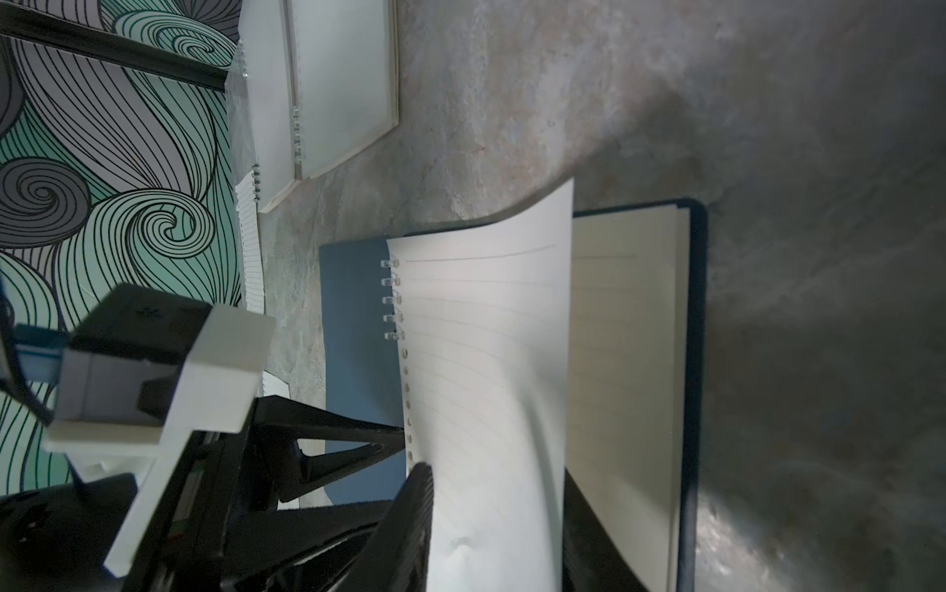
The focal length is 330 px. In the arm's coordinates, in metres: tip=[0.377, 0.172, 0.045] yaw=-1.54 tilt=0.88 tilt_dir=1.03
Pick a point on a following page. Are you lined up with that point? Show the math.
Following page: at (619, 358)
Spot straight below the gripper: (564, 433)
Gap right in the picture: about 0.021 m
Gap up in the picture: about 0.030 m
Picture right, in the arm's axes = (cos(yaw), sin(yaw)) = (cos(-1.54), sin(-1.54)) = (0.031, -1.000)
Picture up, in the arm's axes = (-sin(yaw), cos(yaw)) = (1.000, 0.031)
Move = gap right * picture right + gap up * picture up = 0.021 * (0.031, -1.000) + 0.030 * (1.000, 0.031) = (0.031, -0.020) m
Goal = tip + move = (0.377, 0.172) + (0.031, -0.020) = (0.408, 0.152) m
Distance to move = sqrt(0.031^2 + (-0.020)^2) = 0.037 m
Lined up (within 0.02 m)? 0.037 >= 0.02, so no
